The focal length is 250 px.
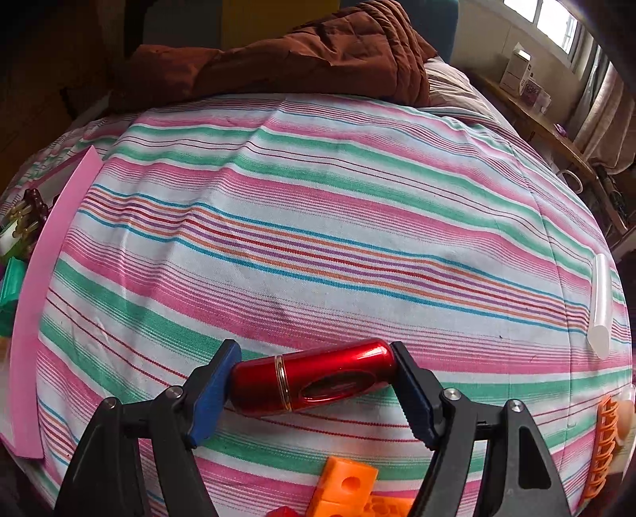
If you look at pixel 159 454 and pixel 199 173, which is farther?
pixel 199 173

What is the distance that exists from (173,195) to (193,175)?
24mm

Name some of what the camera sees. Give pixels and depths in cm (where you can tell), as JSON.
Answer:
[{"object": "orange clip", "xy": [604, 449]}, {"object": "white stick", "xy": [600, 302]}, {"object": "shiny red tube", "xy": [314, 378], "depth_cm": 9.3}]

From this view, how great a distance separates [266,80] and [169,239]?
23.4 cm

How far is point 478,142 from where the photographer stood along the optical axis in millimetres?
229

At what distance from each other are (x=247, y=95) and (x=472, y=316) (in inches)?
13.04

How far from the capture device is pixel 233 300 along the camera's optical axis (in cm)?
12.7

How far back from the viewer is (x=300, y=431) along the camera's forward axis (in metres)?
0.099

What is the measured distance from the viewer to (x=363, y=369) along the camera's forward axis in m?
0.096

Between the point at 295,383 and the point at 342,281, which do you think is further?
the point at 342,281

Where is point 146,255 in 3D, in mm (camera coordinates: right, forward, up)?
(-110, 134, 15)

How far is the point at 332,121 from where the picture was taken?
21.2 cm

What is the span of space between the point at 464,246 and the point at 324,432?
15.2 cm

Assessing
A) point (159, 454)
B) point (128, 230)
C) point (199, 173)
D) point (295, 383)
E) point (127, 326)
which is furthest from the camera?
point (199, 173)

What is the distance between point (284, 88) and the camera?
23.4cm

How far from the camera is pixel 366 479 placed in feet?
0.243

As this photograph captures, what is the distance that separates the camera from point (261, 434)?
0.317 feet

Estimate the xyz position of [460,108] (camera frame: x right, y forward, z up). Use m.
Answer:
(0.233, 0.262, 0.266)
